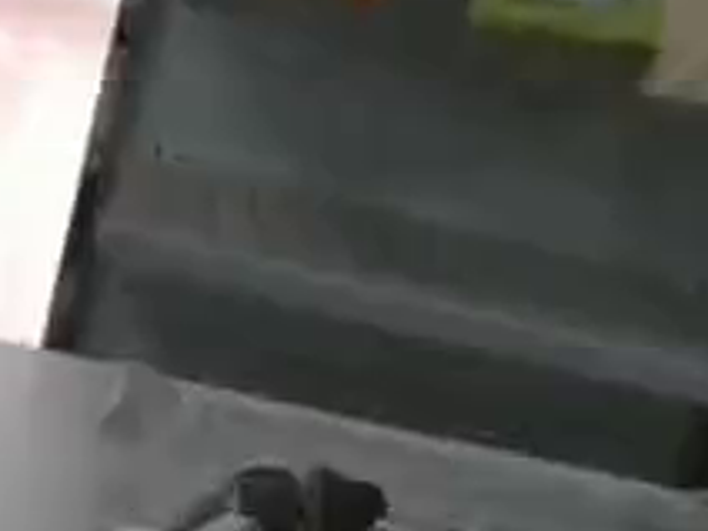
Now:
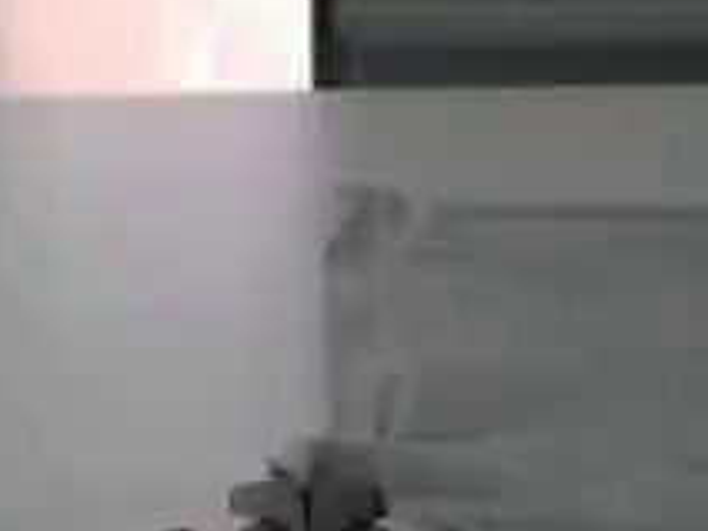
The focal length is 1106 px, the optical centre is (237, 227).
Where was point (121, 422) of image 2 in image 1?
out of view
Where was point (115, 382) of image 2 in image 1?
out of view
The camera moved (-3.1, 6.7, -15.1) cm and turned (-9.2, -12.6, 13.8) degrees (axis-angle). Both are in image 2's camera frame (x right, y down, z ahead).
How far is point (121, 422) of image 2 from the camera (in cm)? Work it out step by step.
In image 1: out of view, so can't triangulate
Depth: about 37.2 cm
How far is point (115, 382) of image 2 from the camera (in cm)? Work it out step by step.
In image 1: out of view, so can't triangulate
Depth: about 39.6 cm
